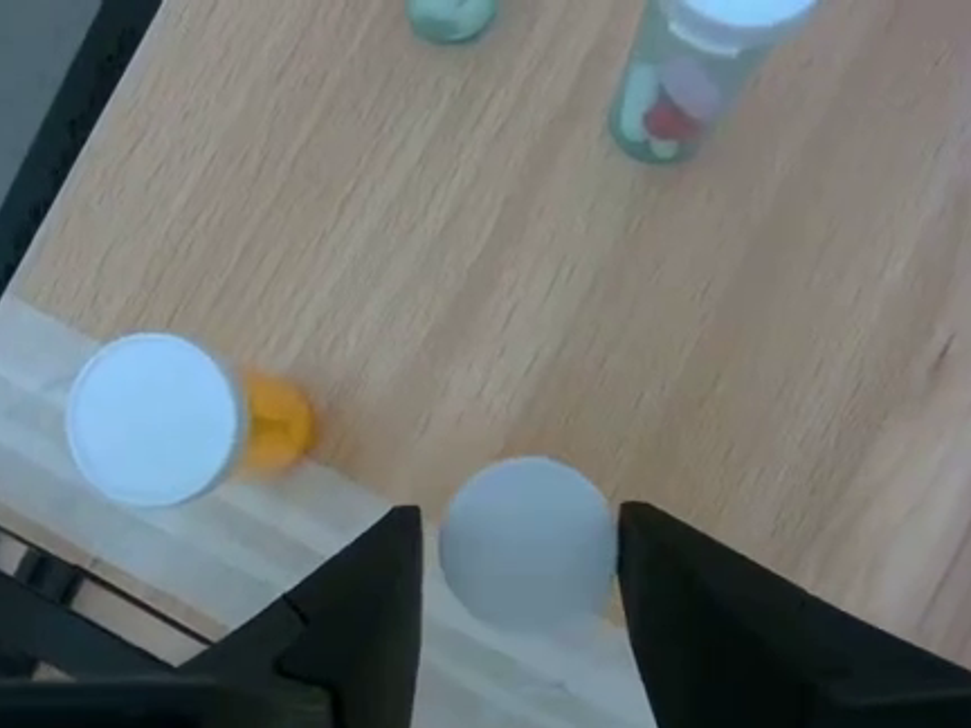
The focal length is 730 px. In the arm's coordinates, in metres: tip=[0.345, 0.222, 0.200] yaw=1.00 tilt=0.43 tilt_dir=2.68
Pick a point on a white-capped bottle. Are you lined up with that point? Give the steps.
White-capped bottle: pixel (527, 540)
Going straight down, the gripper lands at: (519, 538)
Gap right in the image ≈ 0.001 m
Gap up in the image ≈ 0.001 m
Image right, in the arm's axes = (cos(yaw), sin(yaw)) = (cos(1.00), sin(1.00)) = (0.540, 0.841)
Image up, in the arm's axes = (-sin(yaw), cos(yaw)) = (-0.841, 0.540)
Move = gap right · image right + gap up · image up = 0.001 · (0.540, 0.841) + 0.001 · (-0.841, 0.540) = (0.000, 0.001) m
New position = tip + move = (0.345, 0.222) + (0.000, 0.001) = (0.345, 0.223) m
Distance to move = √(0.000² + 0.001²) = 0.001 m
Lined up (within 0.02 m)? 0.001 < 0.02, so yes
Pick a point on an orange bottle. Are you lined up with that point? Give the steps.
Orange bottle: pixel (176, 421)
Going straight down, the gripper lands at: (519, 538)
Gap right in the image ≈ -0.050 m
Gap up in the image ≈ 0.018 m
Image right, in the arm's axes = (cos(yaw), sin(yaw)) = (cos(1.00), sin(1.00)) = (0.540, 0.841)
Image up, in the arm's axes = (-sin(yaw), cos(yaw)) = (-0.841, 0.540)
Move = gap right · image right + gap up · image up = -0.050 · (0.540, 0.841) + 0.018 · (-0.841, 0.540) = (-0.042, -0.032) m
New position = tip + move = (0.345, 0.222) + (-0.042, -0.032) = (0.303, 0.190) m
Distance to move = √((-0.042)² + (-0.032)²) = 0.053 m
Lined up (within 0.02 m)? 0.053 ≥ 0.02, so no
